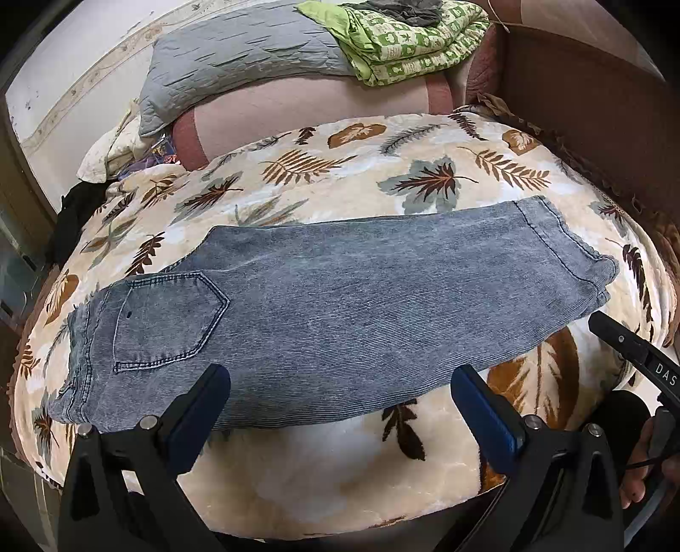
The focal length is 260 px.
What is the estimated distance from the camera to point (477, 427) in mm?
78

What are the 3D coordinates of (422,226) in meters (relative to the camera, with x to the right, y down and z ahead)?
(0.090, -0.071, 0.266)

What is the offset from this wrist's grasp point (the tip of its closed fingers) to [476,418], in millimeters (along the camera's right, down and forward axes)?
(52, 13, -51)

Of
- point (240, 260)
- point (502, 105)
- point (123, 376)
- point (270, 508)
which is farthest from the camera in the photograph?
point (502, 105)

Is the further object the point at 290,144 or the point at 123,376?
the point at 290,144

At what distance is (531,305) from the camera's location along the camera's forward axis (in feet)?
0.59

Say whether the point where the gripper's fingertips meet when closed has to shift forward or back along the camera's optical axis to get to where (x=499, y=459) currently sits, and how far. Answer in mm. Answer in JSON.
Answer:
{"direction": "back", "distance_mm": 72}

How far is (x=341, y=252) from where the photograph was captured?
259mm

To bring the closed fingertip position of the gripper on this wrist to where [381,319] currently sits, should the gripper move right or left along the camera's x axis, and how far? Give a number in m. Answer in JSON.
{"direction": "right", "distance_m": 0.034}

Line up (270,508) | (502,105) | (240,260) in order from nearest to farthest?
(270,508) < (240,260) < (502,105)

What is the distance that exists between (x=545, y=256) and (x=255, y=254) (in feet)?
1.04

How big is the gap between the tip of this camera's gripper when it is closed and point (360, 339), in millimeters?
70

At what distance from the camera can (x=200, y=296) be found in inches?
9.30

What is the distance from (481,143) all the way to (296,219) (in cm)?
41.6

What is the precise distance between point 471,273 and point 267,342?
18.6cm

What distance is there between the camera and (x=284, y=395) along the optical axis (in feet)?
0.56

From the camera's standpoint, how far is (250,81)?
1.579 ft

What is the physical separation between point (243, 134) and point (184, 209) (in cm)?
29.7

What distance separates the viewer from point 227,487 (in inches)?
5.75

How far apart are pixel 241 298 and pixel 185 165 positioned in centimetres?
60.9

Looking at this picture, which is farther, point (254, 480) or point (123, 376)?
point (123, 376)

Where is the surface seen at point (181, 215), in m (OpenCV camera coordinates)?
(-0.287, -0.140, 0.399)

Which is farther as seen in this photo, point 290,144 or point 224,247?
point 290,144

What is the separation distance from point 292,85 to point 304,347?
645 millimetres

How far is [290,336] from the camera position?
207 millimetres

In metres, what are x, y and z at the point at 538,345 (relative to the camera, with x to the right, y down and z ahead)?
(0.172, 0.046, 0.174)

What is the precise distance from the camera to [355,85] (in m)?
0.51
